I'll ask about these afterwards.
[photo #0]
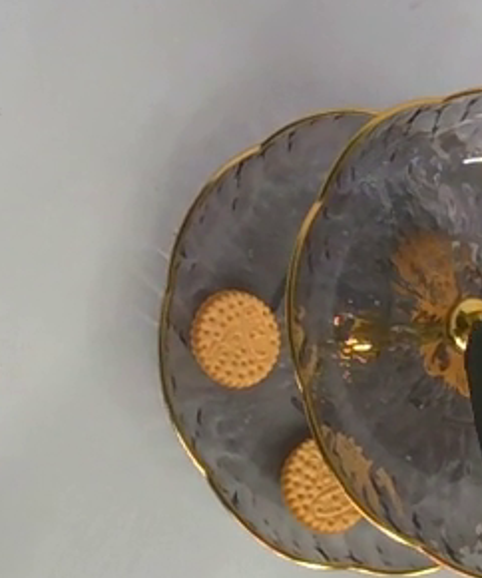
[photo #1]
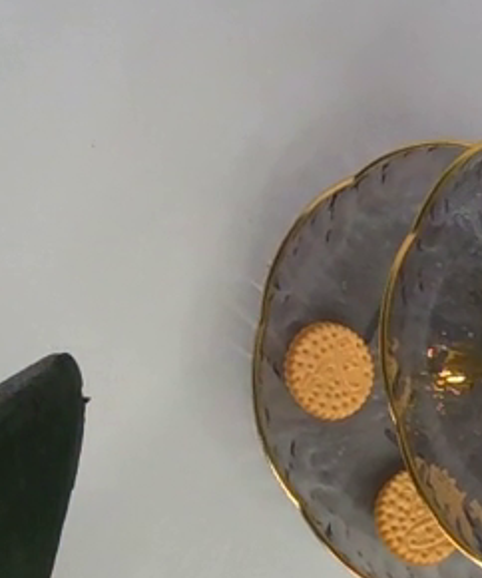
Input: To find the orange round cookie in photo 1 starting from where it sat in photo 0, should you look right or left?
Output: right
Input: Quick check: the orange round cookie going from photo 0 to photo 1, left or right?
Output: right
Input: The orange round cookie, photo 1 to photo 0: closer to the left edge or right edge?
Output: left edge
